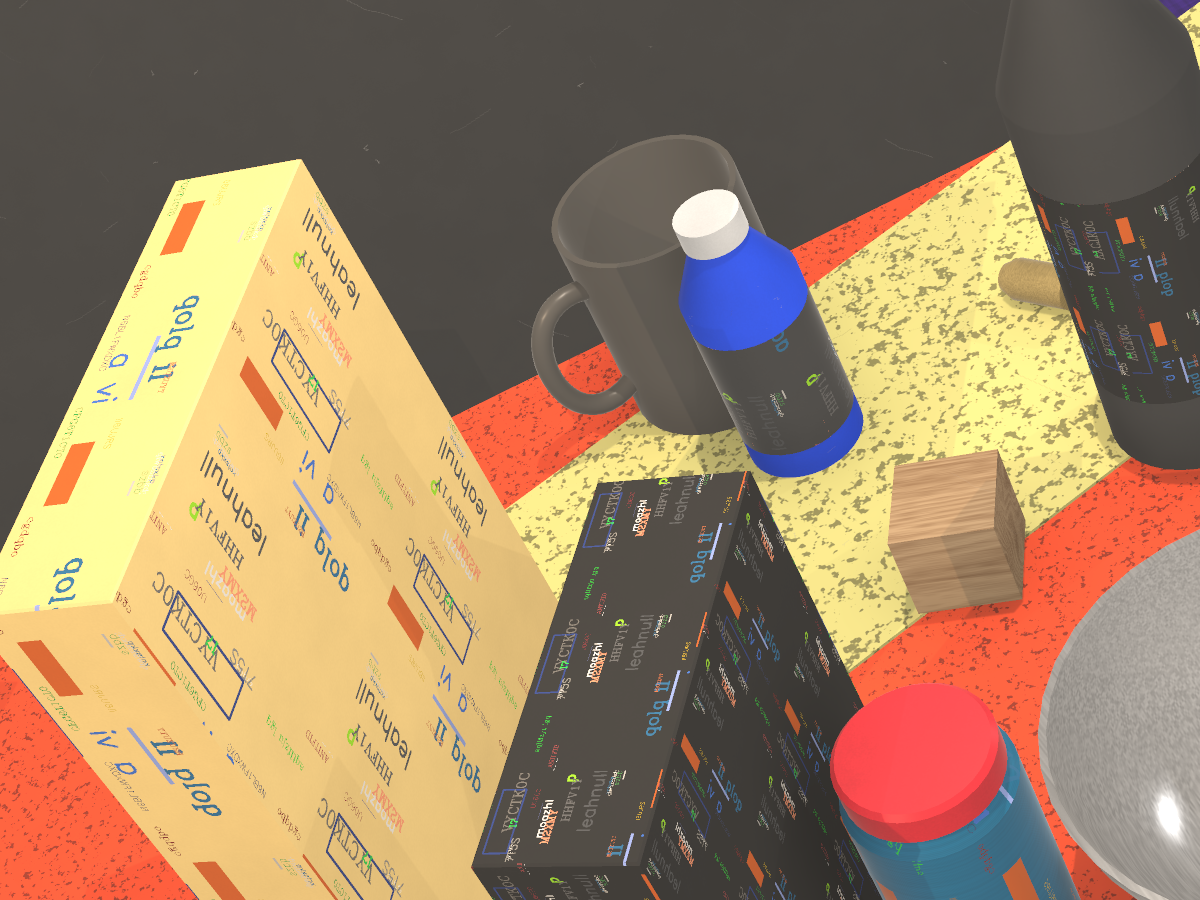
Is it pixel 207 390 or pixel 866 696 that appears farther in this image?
pixel 866 696

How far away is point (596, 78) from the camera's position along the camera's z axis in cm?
160.4

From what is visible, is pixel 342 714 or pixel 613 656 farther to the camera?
pixel 342 714

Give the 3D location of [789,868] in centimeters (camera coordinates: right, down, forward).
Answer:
(6.4, 14.1, 87.9)

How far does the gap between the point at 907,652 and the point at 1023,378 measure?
157mm

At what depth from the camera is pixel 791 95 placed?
64.88 inches

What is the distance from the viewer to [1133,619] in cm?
98.0

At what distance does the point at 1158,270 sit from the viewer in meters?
1.01

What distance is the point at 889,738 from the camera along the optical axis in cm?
87.5

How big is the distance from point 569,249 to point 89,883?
0.36 m

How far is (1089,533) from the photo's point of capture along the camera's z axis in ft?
3.56

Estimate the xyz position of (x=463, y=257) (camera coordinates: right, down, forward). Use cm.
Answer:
(-8.7, -12.3, 165.7)

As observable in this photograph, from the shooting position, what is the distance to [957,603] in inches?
42.50

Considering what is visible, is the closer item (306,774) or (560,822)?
(560,822)

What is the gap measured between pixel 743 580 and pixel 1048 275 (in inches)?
14.56

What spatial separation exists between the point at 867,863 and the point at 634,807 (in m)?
0.13

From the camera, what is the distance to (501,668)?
1.02 metres
